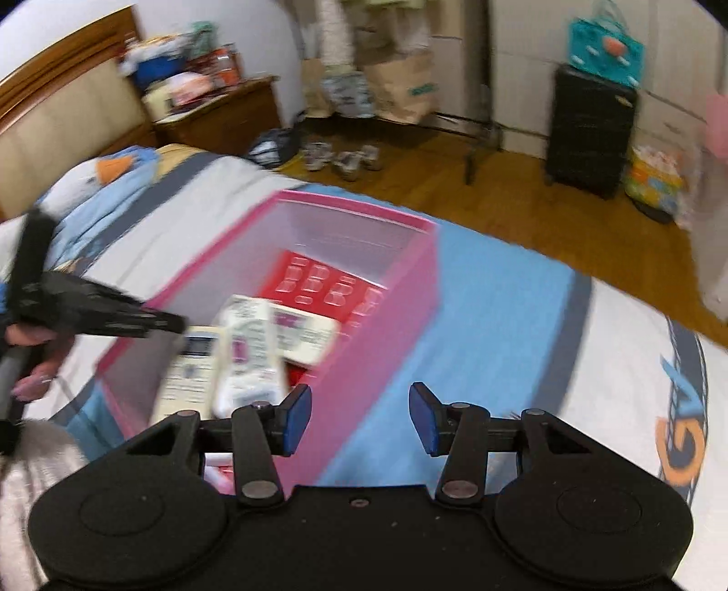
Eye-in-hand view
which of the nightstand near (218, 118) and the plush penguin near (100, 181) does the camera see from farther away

The nightstand

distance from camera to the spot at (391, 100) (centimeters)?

122.5 cm

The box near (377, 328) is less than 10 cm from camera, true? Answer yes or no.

No

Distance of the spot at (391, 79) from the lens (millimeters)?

1151 mm

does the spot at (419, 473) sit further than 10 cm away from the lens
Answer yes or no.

Yes

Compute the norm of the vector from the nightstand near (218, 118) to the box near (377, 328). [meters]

1.095 m

